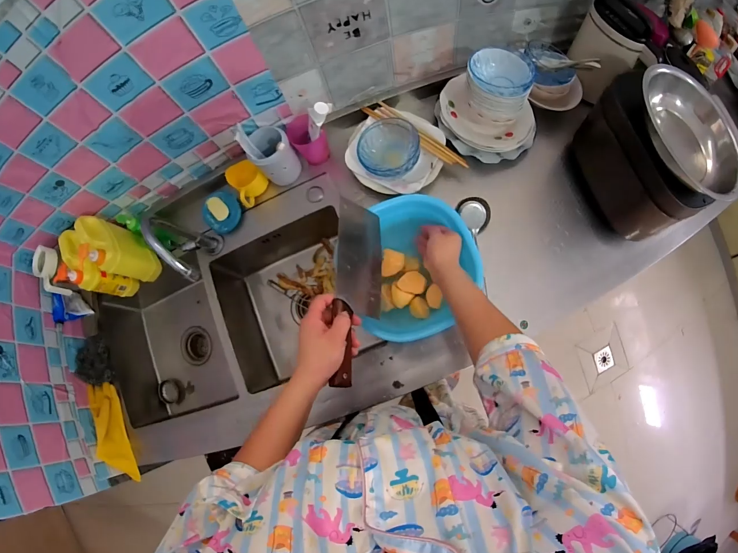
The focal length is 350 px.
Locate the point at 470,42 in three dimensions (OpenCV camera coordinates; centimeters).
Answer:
(23.4, -51.8, 63.2)

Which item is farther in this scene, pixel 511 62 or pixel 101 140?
pixel 511 62

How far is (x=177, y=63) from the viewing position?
41.6 centimetres

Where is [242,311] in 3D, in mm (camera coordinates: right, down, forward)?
(-304, 86, 809)

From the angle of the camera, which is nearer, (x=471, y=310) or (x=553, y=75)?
(x=471, y=310)

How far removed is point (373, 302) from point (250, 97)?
44.4 centimetres

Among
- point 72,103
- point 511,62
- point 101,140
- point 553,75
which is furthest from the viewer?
point 553,75

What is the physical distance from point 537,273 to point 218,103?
28.33 inches

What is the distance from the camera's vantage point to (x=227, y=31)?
40.4 cm

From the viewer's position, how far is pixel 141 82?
405 mm

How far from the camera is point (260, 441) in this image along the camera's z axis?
38.5 centimetres

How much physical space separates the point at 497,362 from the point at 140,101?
2.167 ft

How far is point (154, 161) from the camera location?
0.60m

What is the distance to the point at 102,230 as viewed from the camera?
1.857 feet

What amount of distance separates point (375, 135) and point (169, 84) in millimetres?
409

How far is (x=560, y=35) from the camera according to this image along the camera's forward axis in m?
0.68

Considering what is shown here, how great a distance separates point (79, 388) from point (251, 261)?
1.991 ft

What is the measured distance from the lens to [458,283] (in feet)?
1.62

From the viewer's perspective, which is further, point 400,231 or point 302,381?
point 400,231

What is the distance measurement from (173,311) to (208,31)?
81.6 cm

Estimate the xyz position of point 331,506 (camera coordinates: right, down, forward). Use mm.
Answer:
(-29, 193, 247)

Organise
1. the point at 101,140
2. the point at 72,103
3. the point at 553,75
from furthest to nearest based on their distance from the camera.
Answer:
the point at 553,75, the point at 101,140, the point at 72,103

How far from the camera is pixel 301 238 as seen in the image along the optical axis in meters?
0.93
